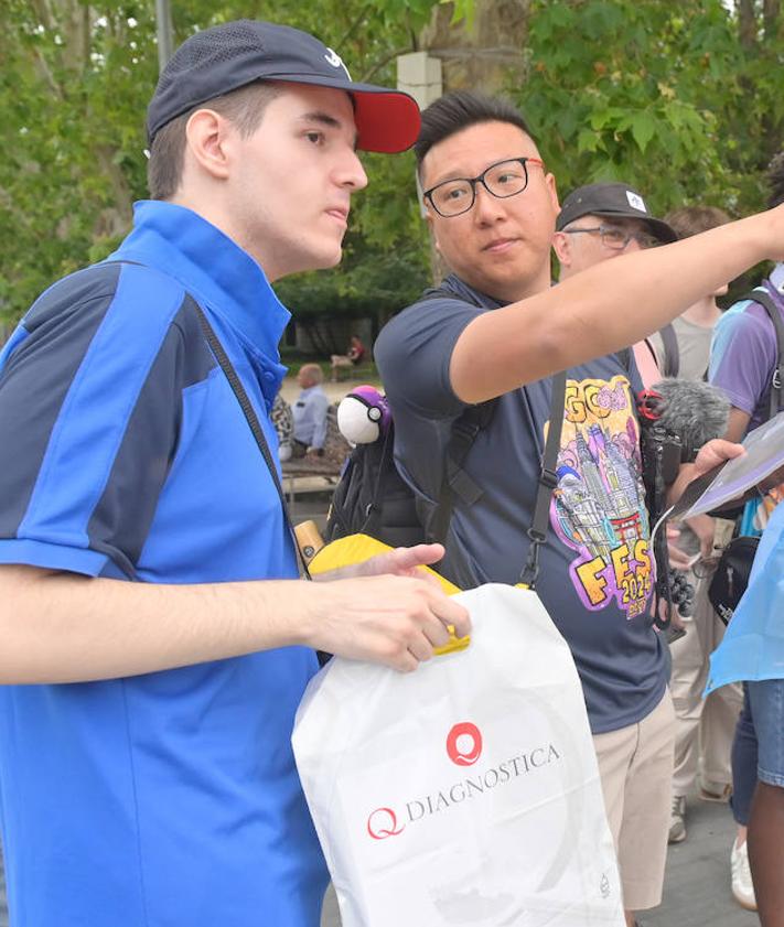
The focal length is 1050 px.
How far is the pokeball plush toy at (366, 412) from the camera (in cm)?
229.7
